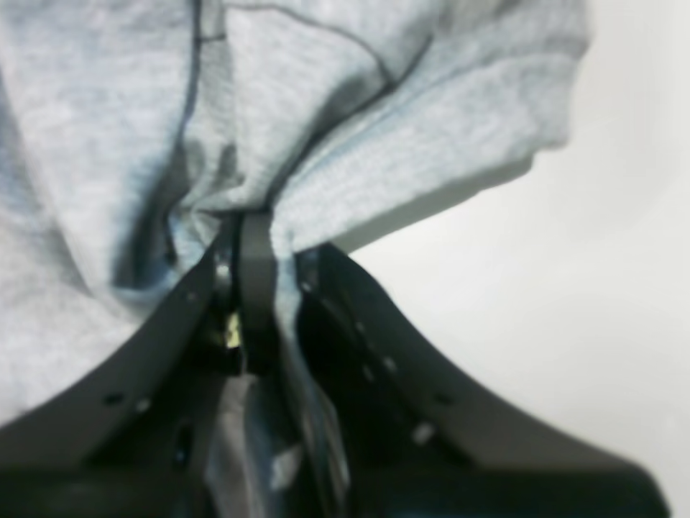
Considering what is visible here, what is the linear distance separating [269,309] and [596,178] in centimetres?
8.7

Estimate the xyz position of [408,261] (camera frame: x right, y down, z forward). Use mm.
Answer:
(17, 1, 110)

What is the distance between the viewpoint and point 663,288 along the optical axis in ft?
0.35

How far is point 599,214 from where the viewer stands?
0.11m

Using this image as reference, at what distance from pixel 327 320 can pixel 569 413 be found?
77mm

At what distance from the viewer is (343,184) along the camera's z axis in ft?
0.34

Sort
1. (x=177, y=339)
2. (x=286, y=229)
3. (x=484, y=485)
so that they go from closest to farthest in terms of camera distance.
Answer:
(x=484, y=485)
(x=177, y=339)
(x=286, y=229)

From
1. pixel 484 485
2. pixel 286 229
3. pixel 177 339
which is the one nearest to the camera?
pixel 484 485

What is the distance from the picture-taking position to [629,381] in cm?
11.1

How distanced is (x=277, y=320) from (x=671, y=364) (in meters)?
0.10

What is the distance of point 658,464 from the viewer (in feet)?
0.37

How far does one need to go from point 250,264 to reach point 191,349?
27mm

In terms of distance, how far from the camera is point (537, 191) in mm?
107

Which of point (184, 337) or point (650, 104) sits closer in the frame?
point (184, 337)

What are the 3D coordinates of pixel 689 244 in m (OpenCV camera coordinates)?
(0.084, -0.004, 0.106)

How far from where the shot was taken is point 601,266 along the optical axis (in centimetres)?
10.8

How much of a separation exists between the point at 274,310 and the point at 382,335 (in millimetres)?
32

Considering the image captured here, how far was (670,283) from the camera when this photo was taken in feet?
0.35

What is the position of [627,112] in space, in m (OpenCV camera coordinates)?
(0.068, -0.036, 0.103)

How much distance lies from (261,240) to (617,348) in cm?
9.6

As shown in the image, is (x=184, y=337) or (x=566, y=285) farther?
(x=566, y=285)

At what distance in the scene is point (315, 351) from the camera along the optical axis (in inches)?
3.49

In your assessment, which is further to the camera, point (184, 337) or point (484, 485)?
point (184, 337)
